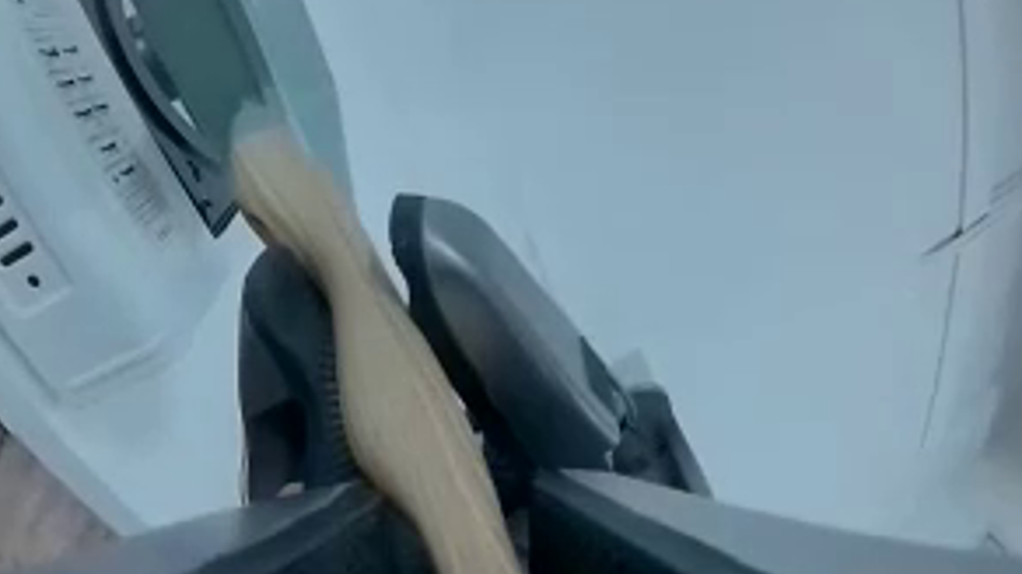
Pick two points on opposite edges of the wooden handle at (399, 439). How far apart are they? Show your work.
Physical size ≈ 2.3 cm
Edges: (356, 457), (463, 414)
Size in pixels = √((463 - 356)² + (457 - 414)²) = 115 px
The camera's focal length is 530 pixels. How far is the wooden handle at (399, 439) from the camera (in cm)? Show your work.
Depth = focal length · physical size / size in pixels = 530 · 2.3 / 115 = 10.6 cm
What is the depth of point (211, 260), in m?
0.283
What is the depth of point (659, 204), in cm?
92.1
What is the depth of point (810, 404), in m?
1.201
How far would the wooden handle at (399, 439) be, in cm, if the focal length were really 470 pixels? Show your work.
Depth = focal length · physical size / size in pixels = 470 · 2.3 / 115 = 9.4 cm
